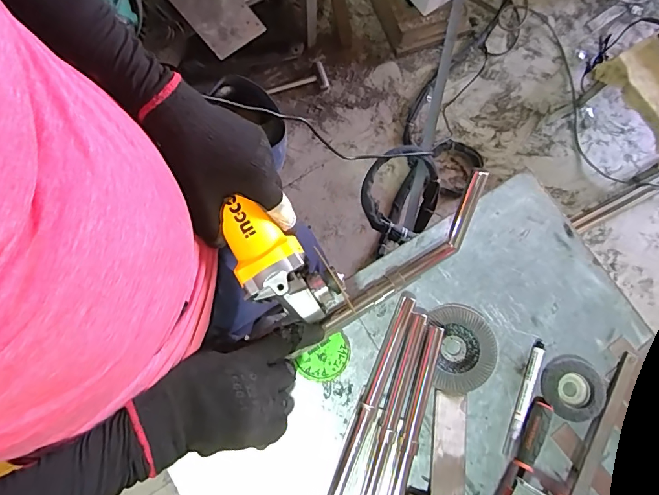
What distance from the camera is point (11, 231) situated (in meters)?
0.214

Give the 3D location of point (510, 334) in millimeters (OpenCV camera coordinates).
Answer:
(214, 103, 492)

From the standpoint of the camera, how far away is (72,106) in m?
0.267

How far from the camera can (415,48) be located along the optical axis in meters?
1.523

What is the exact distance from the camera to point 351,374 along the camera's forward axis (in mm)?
480

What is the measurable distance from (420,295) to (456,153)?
43.37 inches

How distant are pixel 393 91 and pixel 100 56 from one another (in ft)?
4.292

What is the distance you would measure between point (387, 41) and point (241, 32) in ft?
2.237

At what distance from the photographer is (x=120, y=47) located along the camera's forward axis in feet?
1.192

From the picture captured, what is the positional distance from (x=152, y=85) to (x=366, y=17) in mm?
1443

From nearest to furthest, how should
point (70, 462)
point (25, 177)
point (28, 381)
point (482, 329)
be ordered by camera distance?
point (25, 177)
point (28, 381)
point (70, 462)
point (482, 329)

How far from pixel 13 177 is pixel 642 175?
1730mm

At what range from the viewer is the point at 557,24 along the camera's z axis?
160.3 cm

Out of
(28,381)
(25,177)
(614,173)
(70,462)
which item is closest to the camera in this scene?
(25,177)

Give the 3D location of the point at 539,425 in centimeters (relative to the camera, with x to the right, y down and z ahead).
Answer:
(22.9, 19.4, 45.5)

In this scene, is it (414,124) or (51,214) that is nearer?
(51,214)

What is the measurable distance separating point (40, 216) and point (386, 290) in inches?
13.33

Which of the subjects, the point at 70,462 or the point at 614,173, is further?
the point at 614,173

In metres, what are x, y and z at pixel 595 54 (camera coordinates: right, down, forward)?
(0.993, -0.722, 1.556)

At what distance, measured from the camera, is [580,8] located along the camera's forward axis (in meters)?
1.618

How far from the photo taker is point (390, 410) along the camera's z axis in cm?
45.6

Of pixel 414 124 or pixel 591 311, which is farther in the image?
pixel 414 124

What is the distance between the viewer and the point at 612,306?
1.633 feet
